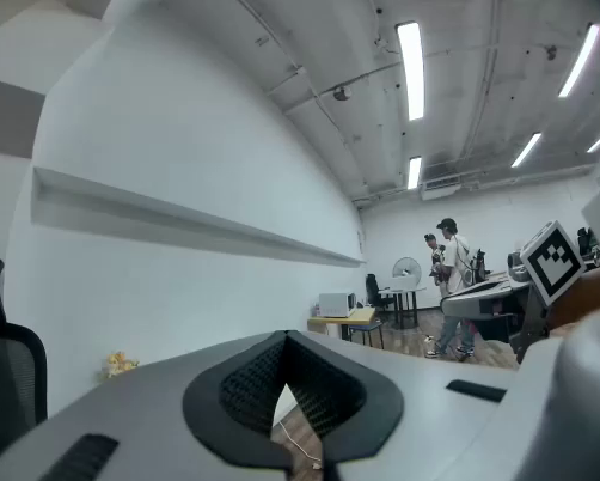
> The spot at column 409, row 305 farther than the spot at column 377, row 342 by? Report lengths in centimeters. No need to be exact. Write numbers in words.
one hundred fifty-three centimetres
> Could you estimate how far the spot at column 307, row 148 is from the camera? Report lengths in centimeters. No need to be exact. Write numbers in words.
two hundred fifty-one centimetres
> Where along the depth axis is the spot at column 403, row 87, counting from the camera? Report lengths in centimeters. No need to be exact. Write numbers in words.
one hundred ninety-two centimetres
> Which is more close to camera, the spot at column 139, row 328 or the spot at column 263, row 306?
the spot at column 139, row 328
